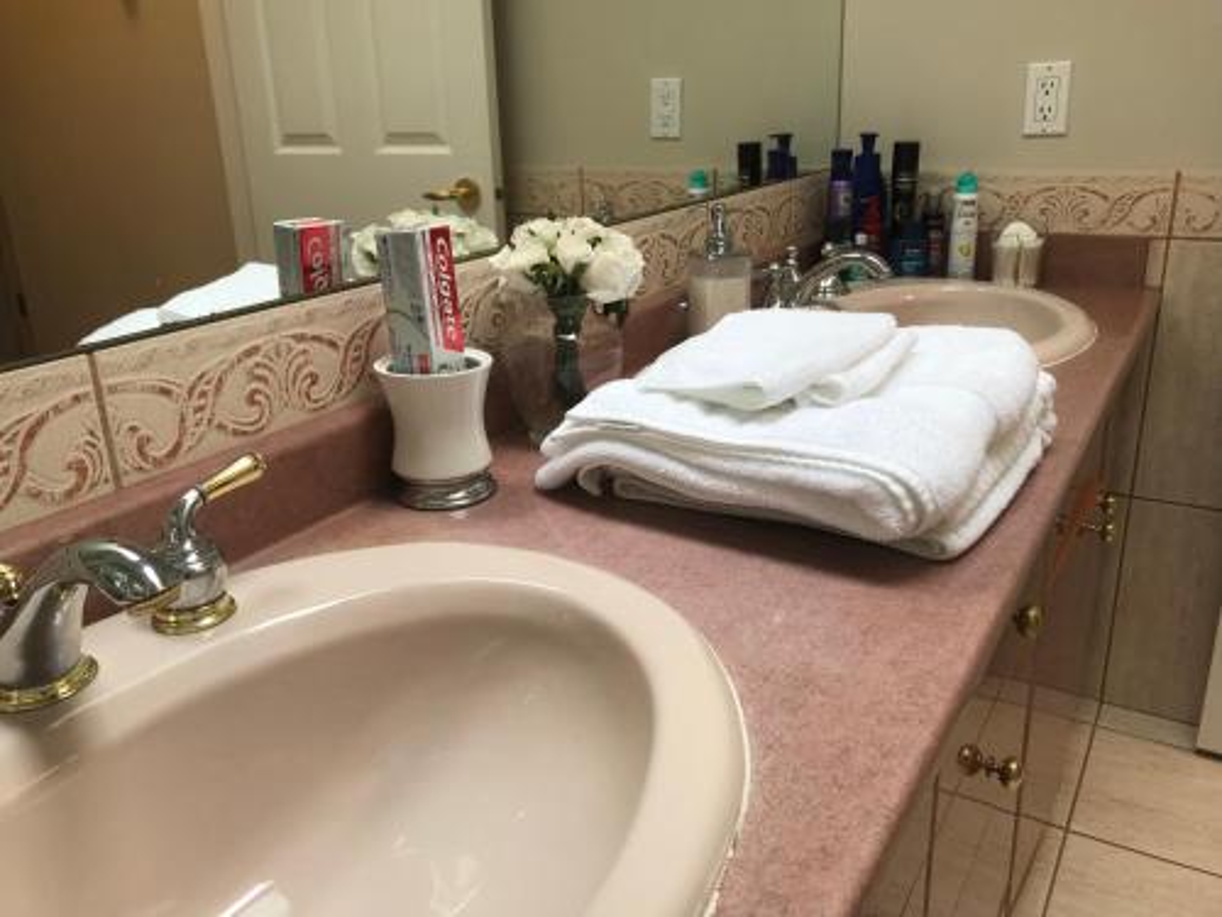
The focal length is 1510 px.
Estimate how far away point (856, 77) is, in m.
1.993
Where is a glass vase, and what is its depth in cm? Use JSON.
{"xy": [560, 355], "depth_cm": 130.7}
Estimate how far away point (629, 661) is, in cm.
96.1
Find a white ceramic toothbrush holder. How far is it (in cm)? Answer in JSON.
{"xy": [441, 434], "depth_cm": 117.2}
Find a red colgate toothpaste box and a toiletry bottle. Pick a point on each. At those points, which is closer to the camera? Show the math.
Red colgate toothpaste box: at (421, 299), depth ≈ 113.8 cm
Toiletry bottle: at (717, 277), depth ≈ 156.6 cm
Compare the depths: 113.8 < 156.6
Closer to the camera: red colgate toothpaste box
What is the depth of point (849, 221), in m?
1.960
